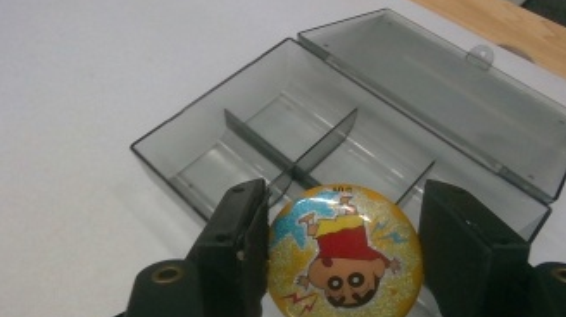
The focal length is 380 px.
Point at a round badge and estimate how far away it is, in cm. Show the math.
Location: (345, 273)
Edge pixels: (270, 263), (421, 263)
Span in pixels = 421 - 270 = 151 px
True span ≈ 3.6 cm
Distance from the camera = focal length * true span / span in pixels = 380 * 3.6 / 151 = 9.1 cm
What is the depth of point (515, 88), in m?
0.287
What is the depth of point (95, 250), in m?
0.213
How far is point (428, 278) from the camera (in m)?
0.088
